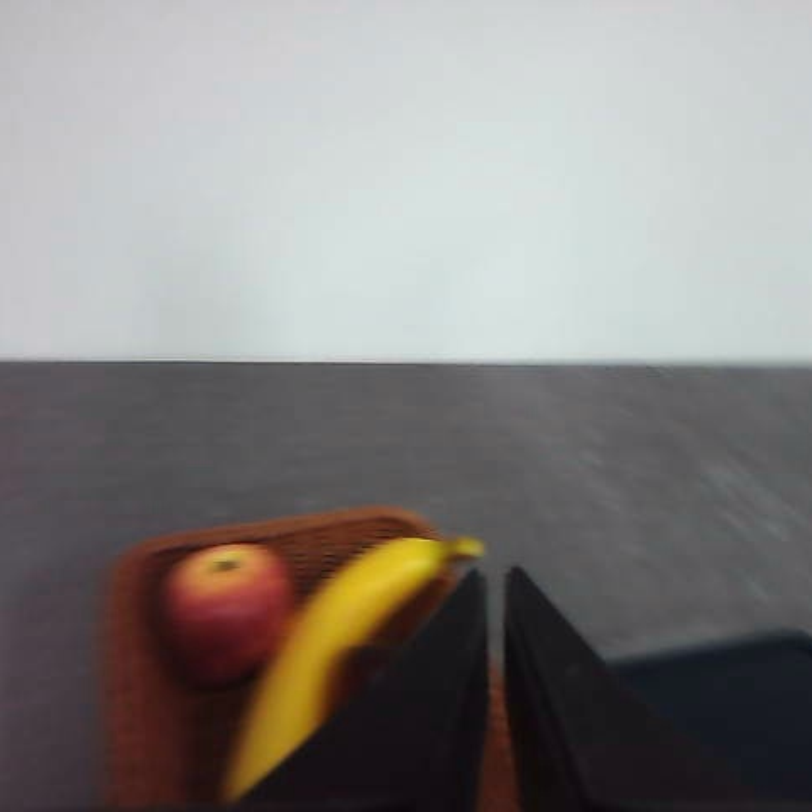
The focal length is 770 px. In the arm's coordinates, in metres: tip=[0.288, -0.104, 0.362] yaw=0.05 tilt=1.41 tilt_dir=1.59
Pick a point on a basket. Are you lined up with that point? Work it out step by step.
Basket: pixel (131, 679)
Where the gripper would land if lowered vertically: below the picture
Offset right in the picture: about -0.145 m
Offset up in the picture: about 0.182 m
Picture right, in the arm's axes = (cos(yaw), sin(yaw)) = (cos(0.05), sin(0.05)) = (0.999, 0.050)
Picture up, in the arm's axes = (-sin(yaw), cos(yaw)) = (-0.050, 0.999)
Move = offset right * picture right + offset up * picture up = -0.145 * (0.999, 0.050) + 0.182 * (-0.050, 0.999) = (-0.154, 0.175) m
New position = tip + move = (0.288, -0.104) + (-0.154, 0.175) = (0.134, 0.071) m
Distance to move = sqrt((-0.154)^2 + 0.175^2) = 0.233 m
Lined up (within 0.02 m)? 0.233 >= 0.02, so no
